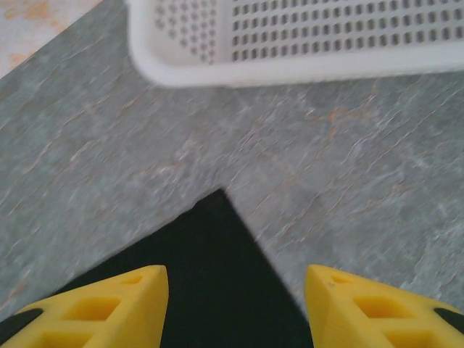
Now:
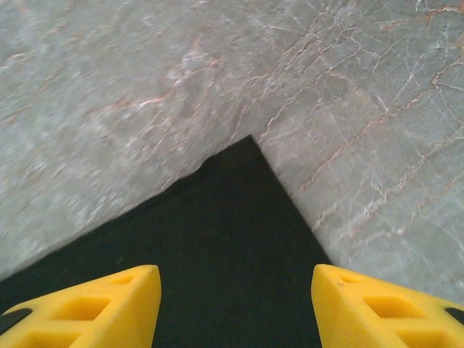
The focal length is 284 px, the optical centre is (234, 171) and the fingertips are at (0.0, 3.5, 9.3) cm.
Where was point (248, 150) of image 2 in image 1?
[220, 196]
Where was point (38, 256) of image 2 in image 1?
[103, 259]
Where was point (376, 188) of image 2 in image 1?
[289, 216]
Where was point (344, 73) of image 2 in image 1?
[271, 152]
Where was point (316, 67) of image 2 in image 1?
[256, 149]
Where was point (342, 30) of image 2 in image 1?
[268, 129]
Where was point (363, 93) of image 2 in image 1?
[280, 163]
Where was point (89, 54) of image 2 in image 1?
[131, 141]
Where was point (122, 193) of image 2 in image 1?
[151, 221]
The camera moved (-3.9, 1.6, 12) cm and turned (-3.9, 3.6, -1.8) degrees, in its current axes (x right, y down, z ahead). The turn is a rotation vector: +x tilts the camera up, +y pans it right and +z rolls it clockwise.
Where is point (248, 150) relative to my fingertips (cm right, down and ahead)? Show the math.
In image 1: (220, 196)
Lens distortion: small
With the camera's turn undone = (220, 196) rotated by (3.9, -3.6, 1.8) degrees = (202, 176)
Disparity in x = 202 - 248 = -46 px
Pixels from centre = 202 - 234 = -32 px
Depth = (focal length * move right - pixels from centre * move ahead) / disparity = (284 * (-3.9) - (-32) * 12) / (-46) = (-1107.6 - (-384)) / (-46) = -723.6 / (-46) = 15.7 cm
Right of the camera = (x - centre x) * depth / focal length = (248 - 234) * 15.7 / 284 = 0.8 cm
Down from the camera = (y - centre y) * depth / focal length = (150 - 171) * 15.7 / 284 = -1.2 cm
Offset = (right, down, depth) - fingertips = (0.8, -1.2, 15.7) - (0.0, 3.5, 9.3) = (0.8, -4.7, 6.4) cm
Between the fingers? no
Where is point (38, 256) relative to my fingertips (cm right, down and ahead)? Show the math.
In image 1: (103, 259)
Lens distortion: small
With the camera's turn undone = (103, 259) rotated by (3.9, -3.6, 1.8) degrees = (81, 236)
Disparity in x = 81 - 38 = 43 px
Pixels from centre = 81 - 234 = -153 px
Depth = (focal length * move right - pixels from centre * move ahead) / disparity = (284 * (-3.9) - (-153) * 12) / 43 = (-1107.6 - (-1836)) / 43 = 728.4 / 43 = 16.9 cm
Right of the camera ~ -11.8 cm
Down from the camera ~ 5.1 cm
Offset = (right, down, depth) - fingertips = (-11.8, 5.1, 16.9) - (0.0, 3.5, 9.3) = (-11.8, 1.6, 7.6) cm
Between the fingers? no
